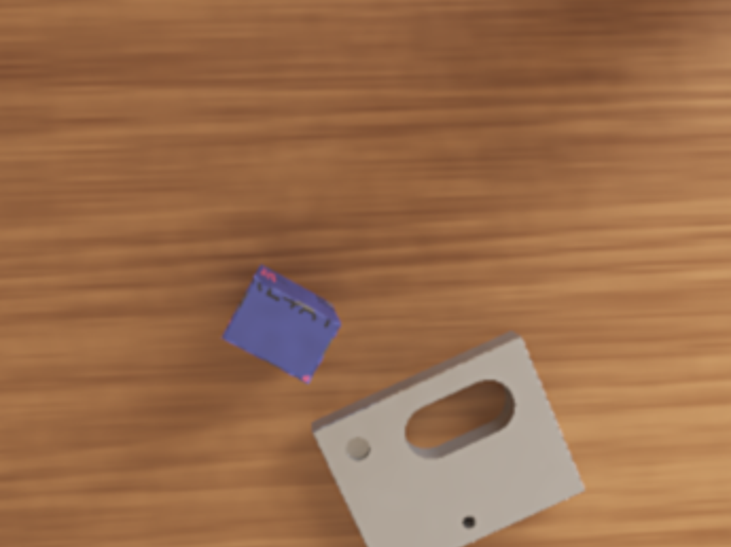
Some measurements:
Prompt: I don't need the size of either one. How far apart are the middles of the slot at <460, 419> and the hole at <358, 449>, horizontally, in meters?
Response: 0.044 m

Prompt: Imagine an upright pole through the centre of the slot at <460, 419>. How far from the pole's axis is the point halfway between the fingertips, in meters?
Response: 0.082 m

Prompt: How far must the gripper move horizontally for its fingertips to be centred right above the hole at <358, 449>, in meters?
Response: 0.058 m

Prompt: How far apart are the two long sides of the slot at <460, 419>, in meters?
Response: 0.023 m

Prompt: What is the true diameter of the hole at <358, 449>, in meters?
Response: 0.010 m

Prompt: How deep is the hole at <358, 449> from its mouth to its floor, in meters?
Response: 0.004 m

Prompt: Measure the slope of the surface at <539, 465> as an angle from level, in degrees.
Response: 0 deg

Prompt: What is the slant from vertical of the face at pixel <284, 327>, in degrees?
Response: 90 deg

